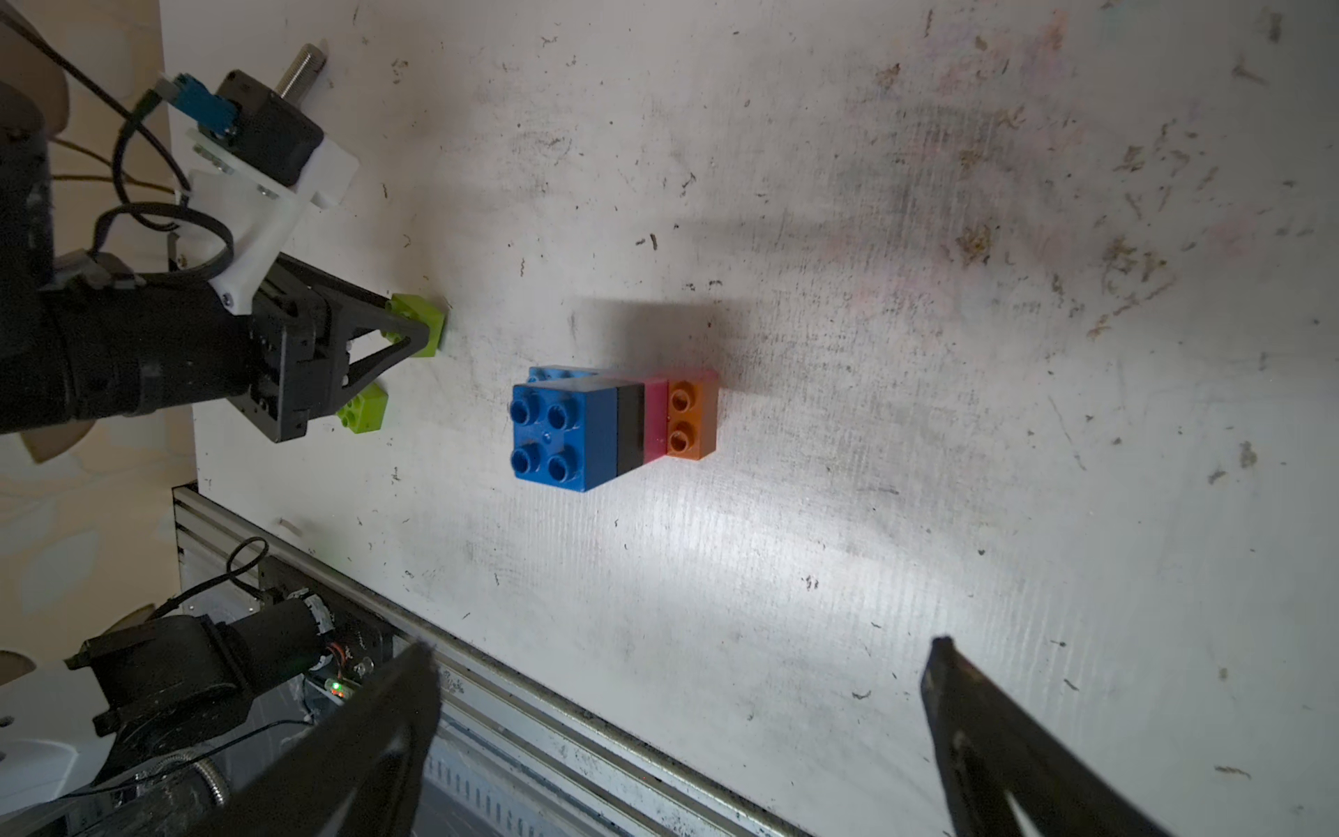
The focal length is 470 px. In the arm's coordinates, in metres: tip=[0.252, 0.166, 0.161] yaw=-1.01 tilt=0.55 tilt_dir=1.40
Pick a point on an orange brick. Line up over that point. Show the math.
Orange brick: at (694, 385)
Where the gripper would land: (812, 485)
Offset right in the image ≈ -0.040 m
Offset up in the image ≈ 0.049 m
Image right, in the arm's axes = (cos(yaw), sin(yaw)) = (cos(-1.01), sin(-1.01)) = (0.532, -0.847)
Image up, in the arm's axes = (-sin(yaw), cos(yaw)) = (0.847, 0.532)
Move = offset right × image right + offset up × image up = -0.040 × (0.532, -0.847) + 0.049 × (0.847, 0.532) = (0.020, 0.060) m
Goal = tip + move = (0.252, 0.166) + (0.020, 0.060) = (0.272, 0.226) m
Length of the move = √(0.020² + 0.060²) = 0.063 m
Already lined up (within 0.02 m)? 0.063 ≥ 0.02, so no
